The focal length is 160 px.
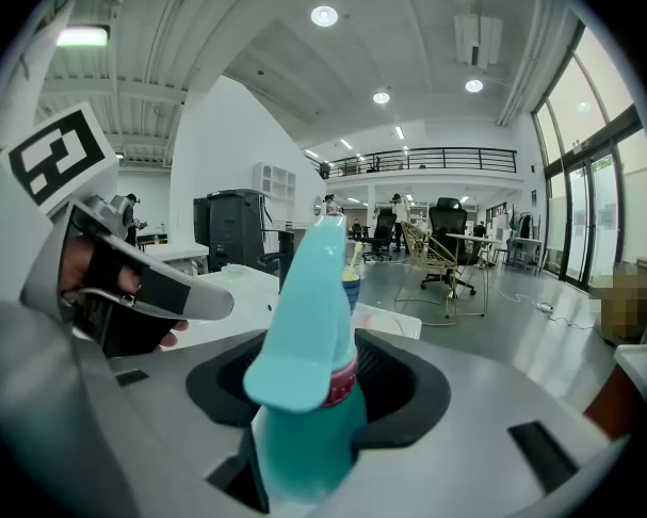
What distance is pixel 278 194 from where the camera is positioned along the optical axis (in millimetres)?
3039

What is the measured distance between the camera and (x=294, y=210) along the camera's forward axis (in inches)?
137.90

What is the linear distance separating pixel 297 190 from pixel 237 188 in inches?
59.62

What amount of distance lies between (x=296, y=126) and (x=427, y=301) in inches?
266.61

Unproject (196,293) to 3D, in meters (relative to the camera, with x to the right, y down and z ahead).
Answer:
(-0.082, 0.023, 0.087)

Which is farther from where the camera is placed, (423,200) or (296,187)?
(423,200)

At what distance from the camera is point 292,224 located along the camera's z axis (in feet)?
10.053

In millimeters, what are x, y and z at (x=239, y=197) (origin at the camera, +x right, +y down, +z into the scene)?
(-840, -609, 1423)

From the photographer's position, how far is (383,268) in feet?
8.583

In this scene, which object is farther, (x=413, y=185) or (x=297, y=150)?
(x=413, y=185)

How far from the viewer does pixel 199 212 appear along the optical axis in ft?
5.337

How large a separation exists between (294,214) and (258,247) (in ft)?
6.681

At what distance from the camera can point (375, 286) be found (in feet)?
6.100

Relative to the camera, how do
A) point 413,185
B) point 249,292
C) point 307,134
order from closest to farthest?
point 249,292 → point 413,185 → point 307,134

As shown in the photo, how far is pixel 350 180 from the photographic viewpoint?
5.370m

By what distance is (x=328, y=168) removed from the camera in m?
6.087

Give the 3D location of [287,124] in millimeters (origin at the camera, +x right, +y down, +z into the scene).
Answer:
(-1293, -4894, 4666)

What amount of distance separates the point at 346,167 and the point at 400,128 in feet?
7.815

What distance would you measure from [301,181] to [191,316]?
13.233 ft

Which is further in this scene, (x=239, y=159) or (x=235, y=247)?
(x=239, y=159)

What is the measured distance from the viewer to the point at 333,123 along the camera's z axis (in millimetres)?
4736

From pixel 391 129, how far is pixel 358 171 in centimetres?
188.8

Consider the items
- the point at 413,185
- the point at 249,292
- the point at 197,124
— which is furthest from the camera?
the point at 413,185
